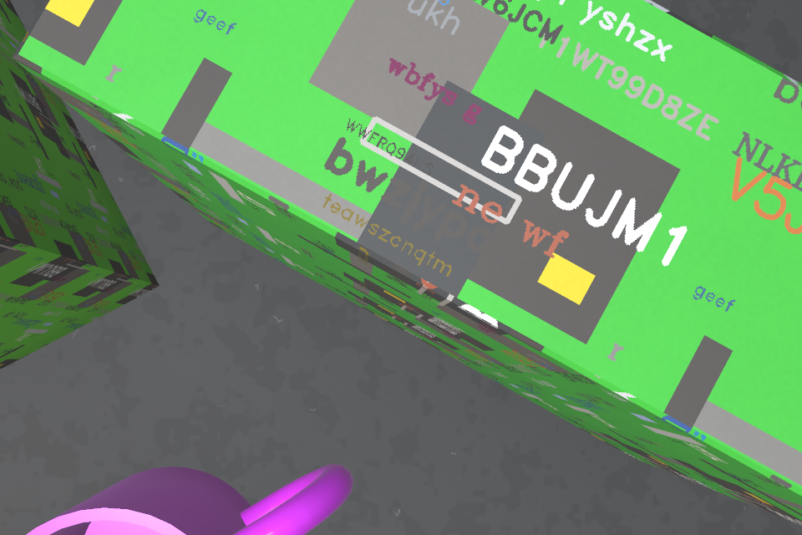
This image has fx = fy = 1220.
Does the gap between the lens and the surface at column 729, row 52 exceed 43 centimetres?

no

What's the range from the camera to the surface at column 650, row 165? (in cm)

17.6 centimetres

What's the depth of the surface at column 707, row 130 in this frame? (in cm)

17.7 centimetres

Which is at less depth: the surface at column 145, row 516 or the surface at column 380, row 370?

the surface at column 145, row 516

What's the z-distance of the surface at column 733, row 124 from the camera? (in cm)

17.7 centimetres

